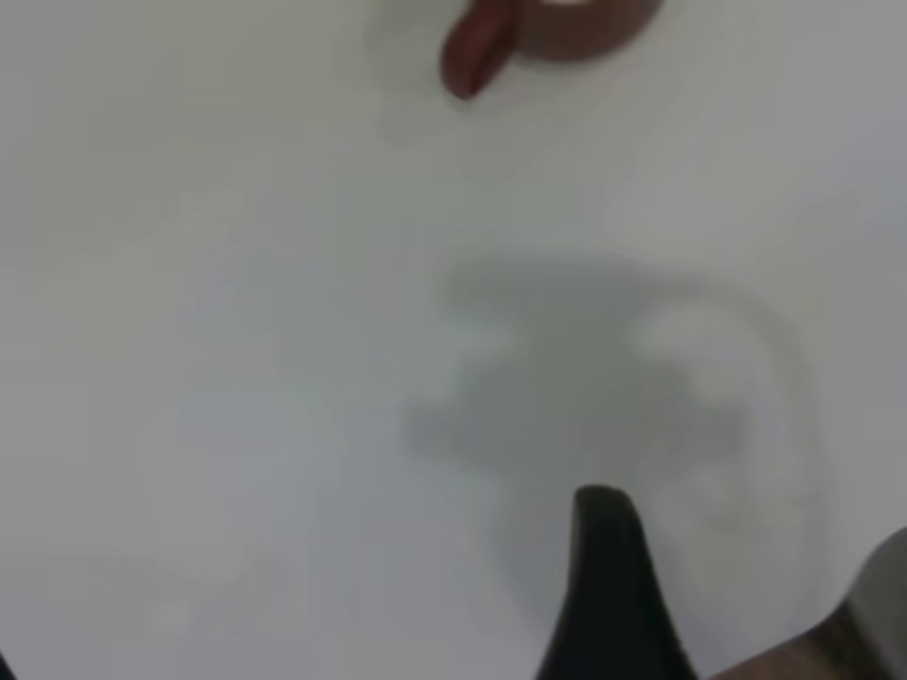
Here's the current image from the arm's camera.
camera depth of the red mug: 0.374 meters
